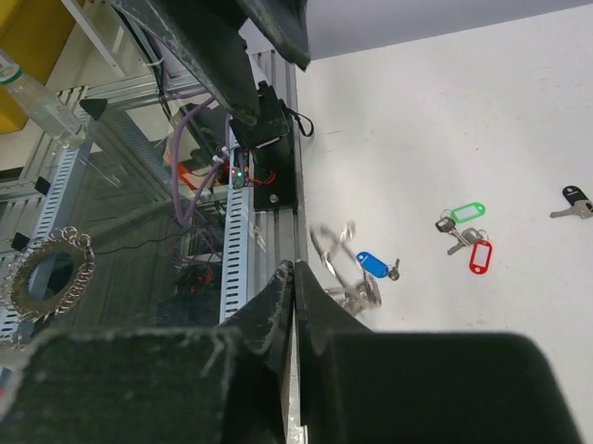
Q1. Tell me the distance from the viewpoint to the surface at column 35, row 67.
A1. 219.0 centimeters

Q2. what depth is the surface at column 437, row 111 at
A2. 60.1 centimeters

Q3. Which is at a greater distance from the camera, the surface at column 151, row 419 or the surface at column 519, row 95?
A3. the surface at column 519, row 95

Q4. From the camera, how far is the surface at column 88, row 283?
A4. 58.2 centimeters

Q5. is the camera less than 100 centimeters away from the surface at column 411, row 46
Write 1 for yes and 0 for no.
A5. 1

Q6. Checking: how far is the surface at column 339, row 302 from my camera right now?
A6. 47.2 centimeters

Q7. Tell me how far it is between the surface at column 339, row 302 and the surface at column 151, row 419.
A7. 45.6 centimeters

